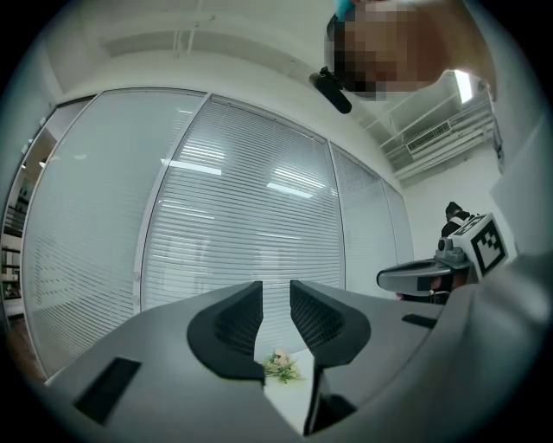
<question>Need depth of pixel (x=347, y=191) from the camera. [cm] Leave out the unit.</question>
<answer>101.2</answer>
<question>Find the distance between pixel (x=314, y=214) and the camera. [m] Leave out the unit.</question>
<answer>0.792</answer>
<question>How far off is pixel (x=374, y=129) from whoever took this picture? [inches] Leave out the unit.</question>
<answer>72.1</answer>
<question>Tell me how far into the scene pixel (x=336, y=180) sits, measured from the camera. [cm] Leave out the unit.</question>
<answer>96.6</answer>
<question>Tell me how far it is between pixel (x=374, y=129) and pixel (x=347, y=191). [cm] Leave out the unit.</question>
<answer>211.4</answer>
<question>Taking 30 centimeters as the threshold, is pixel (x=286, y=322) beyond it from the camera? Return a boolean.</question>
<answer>True</answer>
